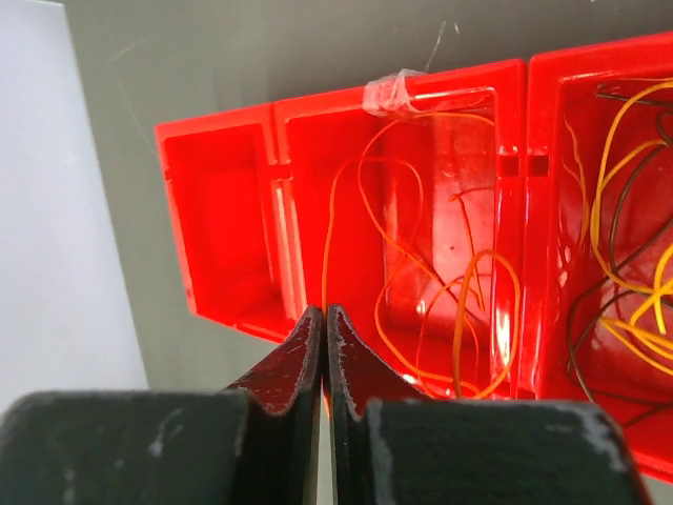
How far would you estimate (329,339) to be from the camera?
108 mm

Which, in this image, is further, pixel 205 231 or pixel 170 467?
pixel 205 231

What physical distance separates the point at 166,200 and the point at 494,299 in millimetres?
391

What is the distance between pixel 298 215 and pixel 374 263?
79mm

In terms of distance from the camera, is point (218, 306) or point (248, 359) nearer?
point (218, 306)

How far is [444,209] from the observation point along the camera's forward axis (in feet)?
0.80

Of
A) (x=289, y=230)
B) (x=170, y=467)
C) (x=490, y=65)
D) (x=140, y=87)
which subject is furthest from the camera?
(x=140, y=87)

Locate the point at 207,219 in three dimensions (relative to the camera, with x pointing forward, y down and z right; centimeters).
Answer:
(31.1, -2.8, -9.7)

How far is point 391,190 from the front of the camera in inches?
10.28

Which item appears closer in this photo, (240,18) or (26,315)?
(240,18)

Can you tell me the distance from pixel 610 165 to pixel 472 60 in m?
0.09

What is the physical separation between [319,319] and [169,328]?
464 mm

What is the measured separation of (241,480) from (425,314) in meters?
0.25

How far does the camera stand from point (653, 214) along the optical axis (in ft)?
0.58

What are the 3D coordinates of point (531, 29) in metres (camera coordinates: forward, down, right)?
(0.192, -0.107, 0.092)

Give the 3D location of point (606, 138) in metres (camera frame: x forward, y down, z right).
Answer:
(0.181, -0.052, 0.120)

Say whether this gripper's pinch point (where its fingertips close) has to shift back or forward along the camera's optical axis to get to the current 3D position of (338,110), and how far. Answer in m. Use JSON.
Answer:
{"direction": "forward", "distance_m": 0.031}

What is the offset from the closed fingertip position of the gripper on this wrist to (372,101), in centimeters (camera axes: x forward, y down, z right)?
(1.8, -8.3, 1.8)

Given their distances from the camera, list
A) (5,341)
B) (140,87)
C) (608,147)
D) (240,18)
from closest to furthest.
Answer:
(608,147) → (240,18) → (140,87) → (5,341)

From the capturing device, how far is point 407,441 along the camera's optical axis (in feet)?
0.10

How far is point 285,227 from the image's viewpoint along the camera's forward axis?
0.22m

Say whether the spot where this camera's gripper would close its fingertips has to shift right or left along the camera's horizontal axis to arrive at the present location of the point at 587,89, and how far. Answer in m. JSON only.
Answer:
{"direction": "right", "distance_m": 0.083}

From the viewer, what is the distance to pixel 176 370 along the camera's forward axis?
1.820ft

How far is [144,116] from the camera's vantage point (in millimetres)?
435

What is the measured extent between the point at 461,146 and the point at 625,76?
112mm

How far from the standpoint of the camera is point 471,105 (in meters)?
0.15

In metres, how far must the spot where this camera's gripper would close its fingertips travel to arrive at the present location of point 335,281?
0.10
